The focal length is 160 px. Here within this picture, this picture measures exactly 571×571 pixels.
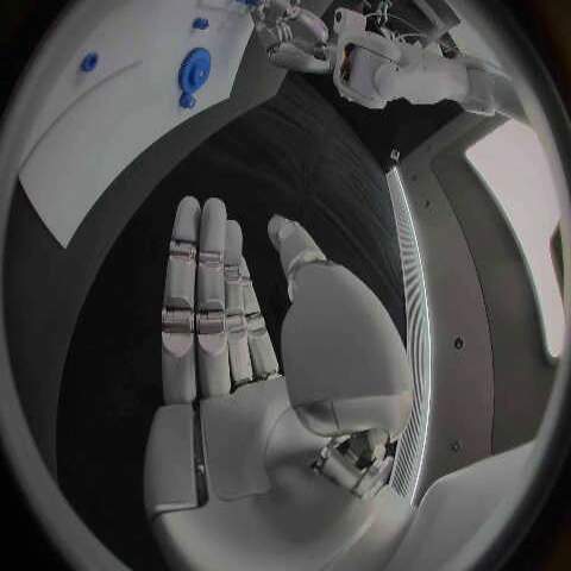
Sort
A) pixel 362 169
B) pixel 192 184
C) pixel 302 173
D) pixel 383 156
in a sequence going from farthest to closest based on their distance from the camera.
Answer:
1. pixel 383 156
2. pixel 362 169
3. pixel 302 173
4. pixel 192 184

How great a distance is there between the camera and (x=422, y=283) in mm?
1327

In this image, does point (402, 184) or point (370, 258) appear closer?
point (370, 258)

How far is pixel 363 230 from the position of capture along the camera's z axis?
114.4cm

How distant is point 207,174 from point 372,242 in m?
1.25

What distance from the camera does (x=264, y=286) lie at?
638 millimetres

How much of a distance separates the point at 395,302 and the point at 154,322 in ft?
5.53

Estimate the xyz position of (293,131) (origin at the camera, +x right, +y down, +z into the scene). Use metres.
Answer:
(0.085, -0.850, 0.918)

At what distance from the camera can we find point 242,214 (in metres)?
0.64

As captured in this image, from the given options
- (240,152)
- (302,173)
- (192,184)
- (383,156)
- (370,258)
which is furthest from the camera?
(383,156)

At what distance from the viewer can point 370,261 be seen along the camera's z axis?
112.4 cm

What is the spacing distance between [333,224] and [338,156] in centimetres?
65.2

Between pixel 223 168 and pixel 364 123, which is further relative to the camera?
pixel 364 123

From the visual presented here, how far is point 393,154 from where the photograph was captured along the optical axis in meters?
1.74

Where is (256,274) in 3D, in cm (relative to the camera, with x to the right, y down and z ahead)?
(-9.6, -3.5, 62.7)

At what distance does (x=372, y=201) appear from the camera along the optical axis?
1.37 m

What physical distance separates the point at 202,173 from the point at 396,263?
1772 millimetres

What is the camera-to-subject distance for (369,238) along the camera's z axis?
117.2 cm

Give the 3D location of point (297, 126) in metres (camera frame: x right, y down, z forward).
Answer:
(0.125, -0.930, 0.959)

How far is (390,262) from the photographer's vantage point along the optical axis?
4.412 feet

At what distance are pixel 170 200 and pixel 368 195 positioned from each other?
5.167 feet

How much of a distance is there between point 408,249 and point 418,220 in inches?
14.45

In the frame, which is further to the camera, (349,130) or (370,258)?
(349,130)
